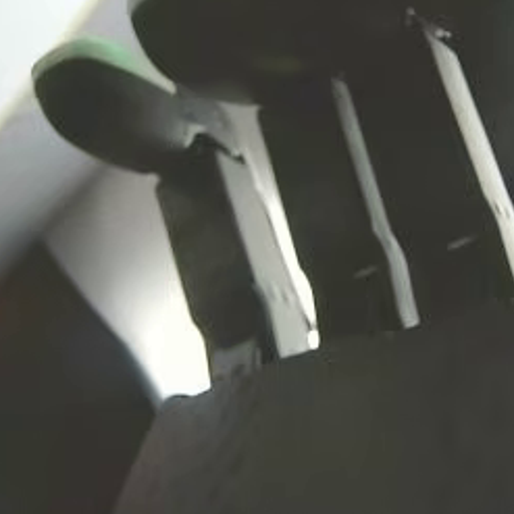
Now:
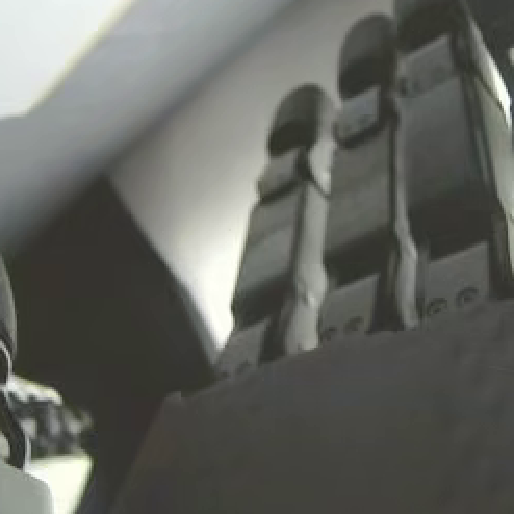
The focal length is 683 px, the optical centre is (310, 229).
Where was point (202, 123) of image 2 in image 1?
[128, 184]
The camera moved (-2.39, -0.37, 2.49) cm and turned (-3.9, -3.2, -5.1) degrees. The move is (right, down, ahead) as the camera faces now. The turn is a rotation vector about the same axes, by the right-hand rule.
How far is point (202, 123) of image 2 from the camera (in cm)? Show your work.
Same point in image 1: (128, 184)
Lens distortion: small
With the camera's turn undone = (128, 184) rotated by (3.9, 3.2, 5.1) degrees = (174, 124)
Parallax in x = 174 − 202 = -28 px
Pixels from centre = 174 − 310 = -136 px
Depth = (focal length × move right − pixels from centre × move ahead) / parallax = (683 × (-2.39) − (-136) × 2.49) / (-28) = (-1632.37 − (-338.64)) / (-28) = -1293.73 / (-28) = 46.2 cm
